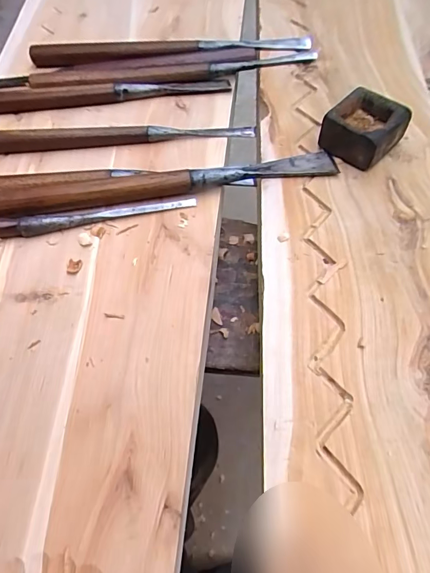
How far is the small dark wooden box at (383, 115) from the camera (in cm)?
30.0
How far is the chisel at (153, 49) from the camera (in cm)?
38.0
